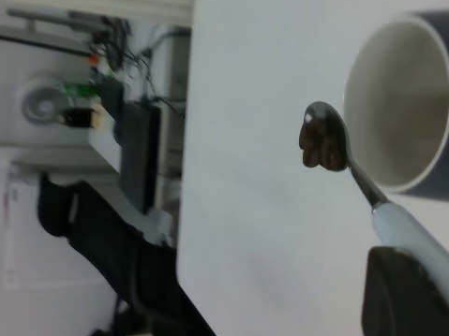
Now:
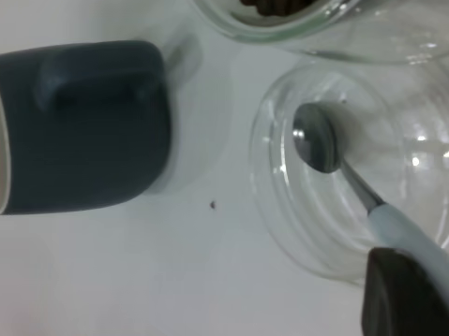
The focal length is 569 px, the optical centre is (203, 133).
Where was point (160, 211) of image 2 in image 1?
out of view
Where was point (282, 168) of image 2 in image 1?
out of view
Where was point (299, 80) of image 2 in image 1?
out of view
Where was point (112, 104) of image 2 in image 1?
out of view
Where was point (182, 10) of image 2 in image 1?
out of view
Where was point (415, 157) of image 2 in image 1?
out of view
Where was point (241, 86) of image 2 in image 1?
out of view
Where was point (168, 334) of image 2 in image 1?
out of view
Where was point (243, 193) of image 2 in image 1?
out of view
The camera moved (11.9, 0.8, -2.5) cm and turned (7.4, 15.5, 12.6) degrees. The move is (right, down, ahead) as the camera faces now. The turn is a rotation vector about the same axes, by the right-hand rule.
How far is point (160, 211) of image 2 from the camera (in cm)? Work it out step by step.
Match in image 1: out of view, so can't triangulate
Depth by eye ≈ 32.9 cm
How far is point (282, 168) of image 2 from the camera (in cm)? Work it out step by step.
Match in image 1: out of view, so can't triangulate
Depth by eye ≈ 23.4 cm
